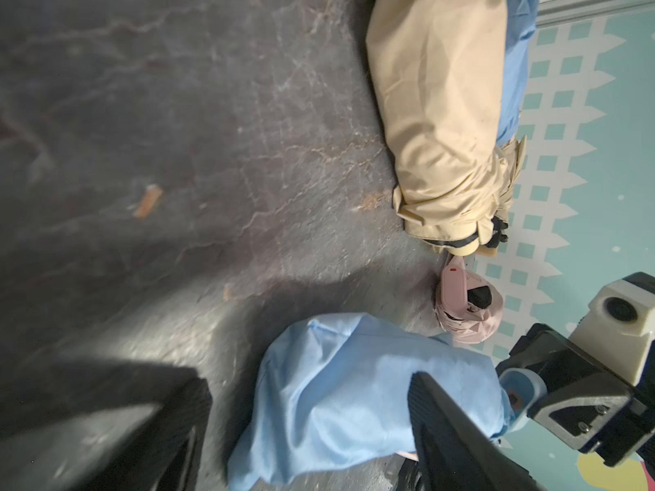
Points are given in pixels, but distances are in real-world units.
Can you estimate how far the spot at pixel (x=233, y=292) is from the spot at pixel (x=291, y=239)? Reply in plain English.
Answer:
Roughly 3.3 centimeters.
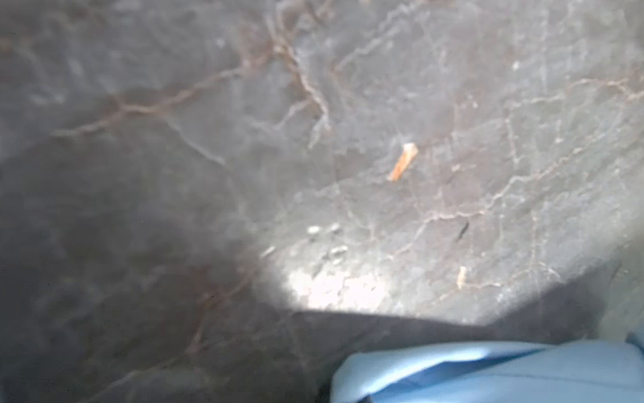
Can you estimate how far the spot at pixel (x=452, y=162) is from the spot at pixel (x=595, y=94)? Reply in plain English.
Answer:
Roughly 5.0 centimeters.
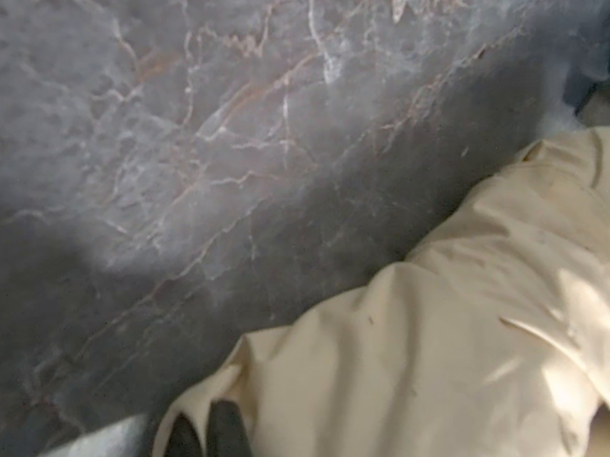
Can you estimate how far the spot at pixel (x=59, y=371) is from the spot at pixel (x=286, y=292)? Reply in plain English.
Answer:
Roughly 5.6 centimeters.
